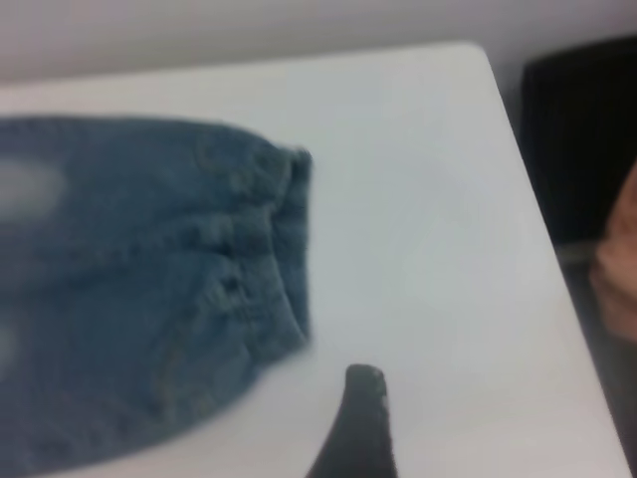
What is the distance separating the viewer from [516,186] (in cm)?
58.5

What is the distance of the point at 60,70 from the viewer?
2.558 ft

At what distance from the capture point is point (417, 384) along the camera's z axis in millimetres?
482

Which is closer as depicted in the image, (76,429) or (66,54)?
(76,429)

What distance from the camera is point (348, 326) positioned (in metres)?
0.519

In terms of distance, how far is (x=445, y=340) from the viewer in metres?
0.501

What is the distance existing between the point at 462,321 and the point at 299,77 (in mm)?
360

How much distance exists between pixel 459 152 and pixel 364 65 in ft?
0.575

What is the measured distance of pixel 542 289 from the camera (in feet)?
1.695

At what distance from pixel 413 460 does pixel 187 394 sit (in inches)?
7.28

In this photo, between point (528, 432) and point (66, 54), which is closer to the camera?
point (528, 432)

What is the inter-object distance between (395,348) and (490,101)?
31.1 cm

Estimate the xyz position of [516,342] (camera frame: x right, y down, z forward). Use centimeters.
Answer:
(16.4, 7.9, 49.2)

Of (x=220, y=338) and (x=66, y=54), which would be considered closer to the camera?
(x=220, y=338)

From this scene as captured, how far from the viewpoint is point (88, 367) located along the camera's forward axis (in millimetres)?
515

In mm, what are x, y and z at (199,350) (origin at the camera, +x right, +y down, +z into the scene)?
(-96, 89, 512)

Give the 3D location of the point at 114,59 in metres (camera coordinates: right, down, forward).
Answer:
(-0.251, -0.235, 0.773)

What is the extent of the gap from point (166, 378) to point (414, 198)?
28.4 centimetres

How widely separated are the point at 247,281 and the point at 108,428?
16.4 centimetres

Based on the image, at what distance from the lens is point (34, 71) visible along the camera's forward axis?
0.780 metres

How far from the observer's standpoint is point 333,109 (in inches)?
26.63
